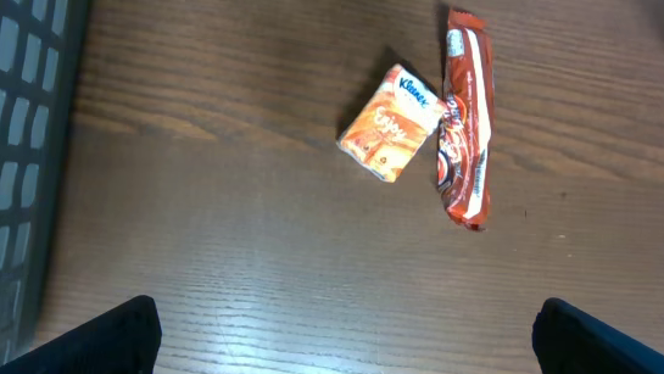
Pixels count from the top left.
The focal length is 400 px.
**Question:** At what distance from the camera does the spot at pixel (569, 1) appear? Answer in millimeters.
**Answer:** approximately 331 mm

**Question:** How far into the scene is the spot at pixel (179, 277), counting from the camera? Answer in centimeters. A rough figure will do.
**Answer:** approximately 30 cm

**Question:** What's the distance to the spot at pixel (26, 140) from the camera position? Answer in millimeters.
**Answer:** approximately 230 mm

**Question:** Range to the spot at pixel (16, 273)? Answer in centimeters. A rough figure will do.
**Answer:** approximately 25 cm

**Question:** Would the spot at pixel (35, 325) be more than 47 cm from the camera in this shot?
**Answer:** nope

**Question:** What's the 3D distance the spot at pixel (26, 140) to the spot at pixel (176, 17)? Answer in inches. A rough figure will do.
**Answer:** approximately 5 in

